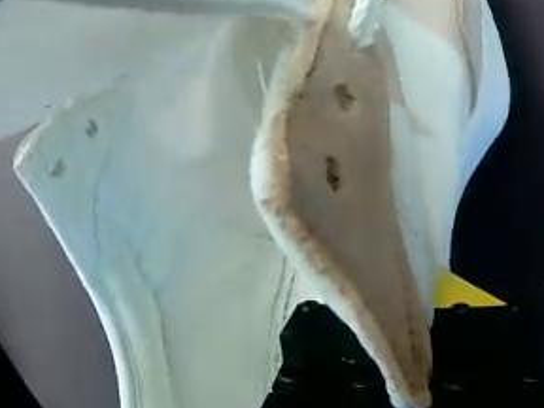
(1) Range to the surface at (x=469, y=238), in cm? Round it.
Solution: 15 cm
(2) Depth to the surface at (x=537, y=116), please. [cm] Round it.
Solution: 13 cm
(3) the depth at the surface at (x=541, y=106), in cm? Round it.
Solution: 13 cm
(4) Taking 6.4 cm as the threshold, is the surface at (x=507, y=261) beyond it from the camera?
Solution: Yes
